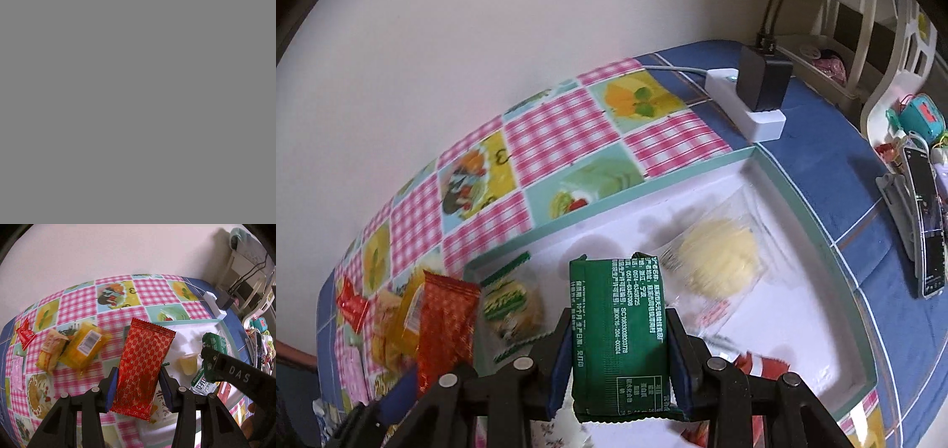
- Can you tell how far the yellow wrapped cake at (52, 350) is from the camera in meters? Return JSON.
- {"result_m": 0.166}
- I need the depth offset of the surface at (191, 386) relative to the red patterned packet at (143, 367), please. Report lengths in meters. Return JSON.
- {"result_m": 0.049}
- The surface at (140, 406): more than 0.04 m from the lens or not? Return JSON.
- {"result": true}
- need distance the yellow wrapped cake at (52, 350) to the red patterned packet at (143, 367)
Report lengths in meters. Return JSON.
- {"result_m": 0.190}
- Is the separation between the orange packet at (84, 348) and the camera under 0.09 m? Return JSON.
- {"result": false}
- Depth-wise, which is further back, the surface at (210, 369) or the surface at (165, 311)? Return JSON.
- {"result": "surface at (165, 311)"}
